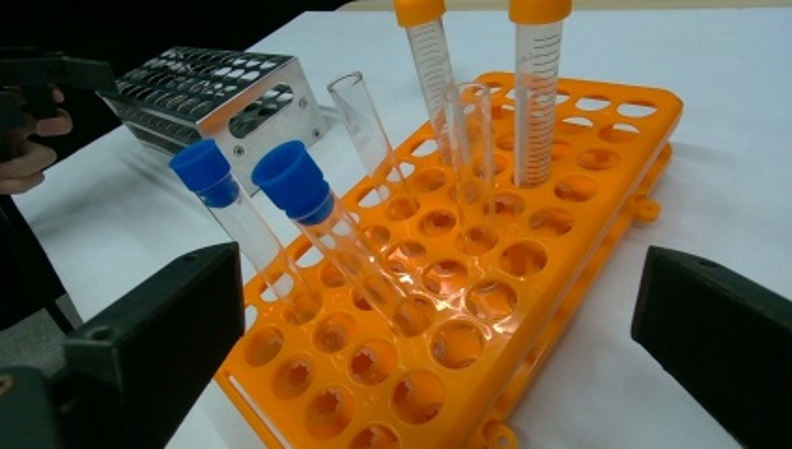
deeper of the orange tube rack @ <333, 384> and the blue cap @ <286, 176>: the orange tube rack
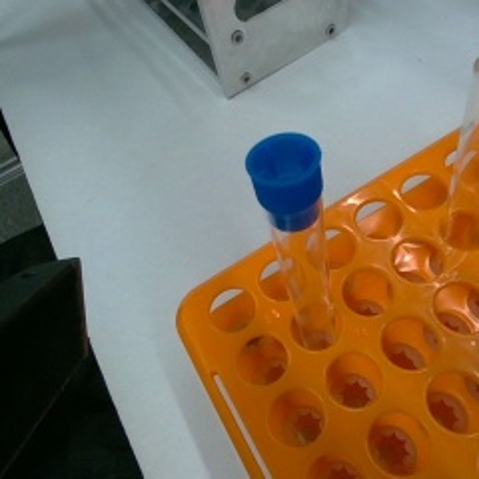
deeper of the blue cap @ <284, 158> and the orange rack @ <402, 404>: the orange rack
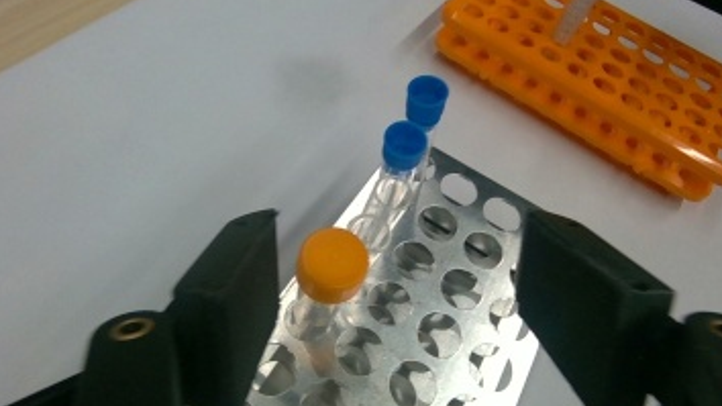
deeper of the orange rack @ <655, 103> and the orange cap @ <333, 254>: the orange rack
